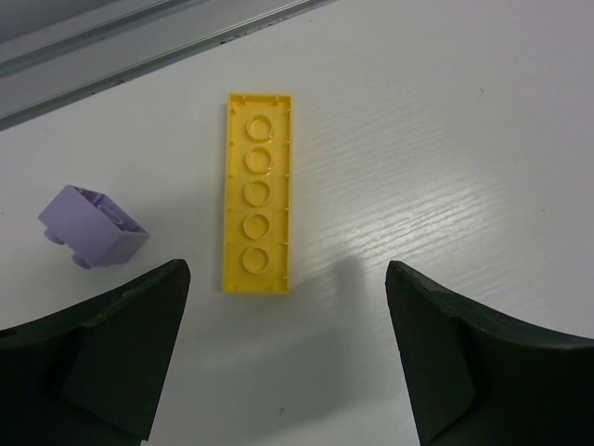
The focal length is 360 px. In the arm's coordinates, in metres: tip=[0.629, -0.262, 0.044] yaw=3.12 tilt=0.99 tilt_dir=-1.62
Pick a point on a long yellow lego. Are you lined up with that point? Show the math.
Long yellow lego: pixel (256, 267)
Going straight down, the gripper lands at: (285, 267)
Offset right in the image ≈ -0.014 m
Offset up in the image ≈ 0.001 m
Image right, in the arm's axes = (cos(yaw), sin(yaw)) = (cos(3.12), sin(3.12)) = (-1.000, 0.022)
Image up, in the arm's axes = (-sin(yaw), cos(yaw)) = (-0.022, -1.000)
Move = offset right × image right + offset up × image up = -0.014 × (-1.000, 0.022) + 0.001 × (-0.022, -1.000) = (0.014, -0.001) m
New position = tip + move = (0.629, -0.262) + (0.014, -0.001) = (0.643, -0.263) m
Length of the move = √(0.014² + (-0.001)²) = 0.014 m
Lined up (within 0.02 m)? 0.014 < 0.02, so yes
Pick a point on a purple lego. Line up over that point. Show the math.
Purple lego: pixel (83, 218)
Going straight down, the gripper lands at: (285, 267)
Offset right in the image ≈ -0.082 m
Offset up in the image ≈ 0.021 m
Image right, in the arm's axes = (cos(yaw), sin(yaw)) = (cos(3.12), sin(3.12)) = (-1.000, 0.022)
Image up, in the arm's axes = (-sin(yaw), cos(yaw)) = (-0.022, -1.000)
Move = offset right × image right + offset up × image up = -0.082 × (-1.000, 0.022) + 0.021 × (-0.022, -1.000) = (0.082, -0.023) m
New position = tip + move = (0.629, -0.262) + (0.082, -0.023) = (0.711, -0.285) m
Length of the move = √(0.082² + (-0.023)²) = 0.085 m
Lined up before moving (within 0.02 m)? 0.085 ≥ 0.02, so no
